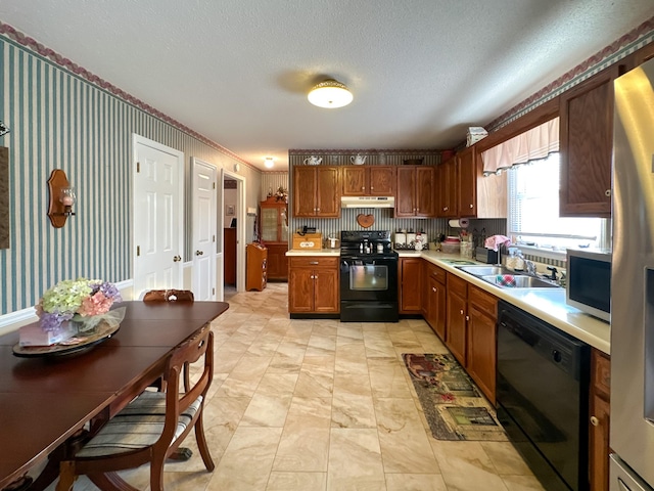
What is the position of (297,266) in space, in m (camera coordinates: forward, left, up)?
(4.11, 0.38, -0.27)

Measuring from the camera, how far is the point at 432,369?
274cm

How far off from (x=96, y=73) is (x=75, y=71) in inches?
6.0

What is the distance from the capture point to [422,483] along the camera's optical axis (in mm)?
1549

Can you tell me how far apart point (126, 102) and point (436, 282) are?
3472 millimetres

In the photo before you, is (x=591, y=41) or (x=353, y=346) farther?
(x=353, y=346)

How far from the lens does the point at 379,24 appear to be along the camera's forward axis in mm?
1712

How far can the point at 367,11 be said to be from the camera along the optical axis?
161cm

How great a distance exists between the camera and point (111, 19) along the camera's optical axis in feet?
5.53

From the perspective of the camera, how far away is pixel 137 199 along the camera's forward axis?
9.45 ft

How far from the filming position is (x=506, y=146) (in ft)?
9.19

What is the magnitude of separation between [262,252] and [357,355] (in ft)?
11.1

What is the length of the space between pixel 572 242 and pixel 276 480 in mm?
2537

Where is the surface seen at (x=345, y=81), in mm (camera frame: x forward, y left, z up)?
(2381, -143, 1245)

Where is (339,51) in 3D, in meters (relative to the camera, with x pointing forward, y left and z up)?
(1.98, -0.08, 1.22)

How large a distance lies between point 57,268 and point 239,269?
374 cm

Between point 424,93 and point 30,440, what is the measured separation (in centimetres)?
298

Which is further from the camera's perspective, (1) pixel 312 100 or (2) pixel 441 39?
(1) pixel 312 100

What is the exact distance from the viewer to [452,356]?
3012 mm

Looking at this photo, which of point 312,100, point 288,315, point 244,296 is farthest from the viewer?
point 244,296

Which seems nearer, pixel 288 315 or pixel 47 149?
pixel 47 149

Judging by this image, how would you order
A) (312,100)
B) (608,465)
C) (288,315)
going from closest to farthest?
(608,465), (312,100), (288,315)

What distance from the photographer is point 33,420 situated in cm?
87
